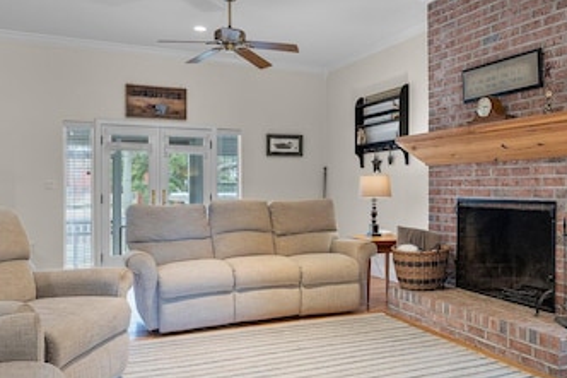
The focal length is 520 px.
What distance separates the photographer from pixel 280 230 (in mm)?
4671

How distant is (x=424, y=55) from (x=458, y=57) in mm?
1046

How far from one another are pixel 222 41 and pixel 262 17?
96cm

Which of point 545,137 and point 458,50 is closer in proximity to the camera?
point 545,137

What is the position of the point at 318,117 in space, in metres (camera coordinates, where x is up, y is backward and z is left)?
(1.01, -7.32, -0.52)

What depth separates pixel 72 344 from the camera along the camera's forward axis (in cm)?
243

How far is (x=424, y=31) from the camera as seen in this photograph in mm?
5287

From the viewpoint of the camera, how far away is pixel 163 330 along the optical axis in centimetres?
388

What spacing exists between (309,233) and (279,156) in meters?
2.54

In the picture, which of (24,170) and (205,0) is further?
(24,170)

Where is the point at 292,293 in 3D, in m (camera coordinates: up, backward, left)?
(-0.84, -4.17, -0.09)

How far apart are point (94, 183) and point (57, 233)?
69cm

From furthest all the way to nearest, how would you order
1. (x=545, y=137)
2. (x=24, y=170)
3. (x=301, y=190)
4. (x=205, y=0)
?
(x=301, y=190), (x=24, y=170), (x=205, y=0), (x=545, y=137)

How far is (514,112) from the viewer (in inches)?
144

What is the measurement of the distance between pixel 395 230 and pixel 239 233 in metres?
2.03

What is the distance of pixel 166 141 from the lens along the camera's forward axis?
664 cm

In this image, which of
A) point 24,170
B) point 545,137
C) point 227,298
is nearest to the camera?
point 545,137

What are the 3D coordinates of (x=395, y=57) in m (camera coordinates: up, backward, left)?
(1.48, -5.77, -1.27)

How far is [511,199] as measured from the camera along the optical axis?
12.1 ft

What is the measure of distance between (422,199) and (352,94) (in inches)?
80.0

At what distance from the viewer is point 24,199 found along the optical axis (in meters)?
5.97

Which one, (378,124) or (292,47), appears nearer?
(292,47)

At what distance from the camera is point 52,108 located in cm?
612
